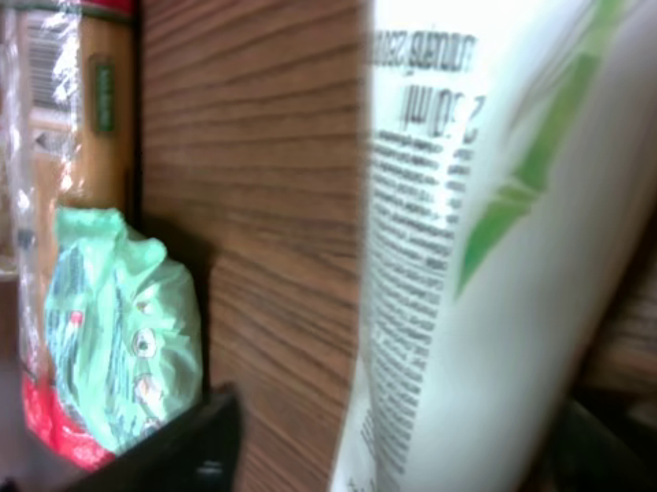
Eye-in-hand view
Input: distance from fingertips to the green packet seen at (121,312)?
Output: Approx. 13.7cm.
Input: How far to the side of the end effector does the white tube lie?
Output: 2.1cm to the right.
Input: Before grasping, in my camera's picture, do I need to go up or down to point straight at the white tube?
Output: Up.
Input: Along the viewing direction, how far away is the white tube?
Output: Approx. 6.7cm.
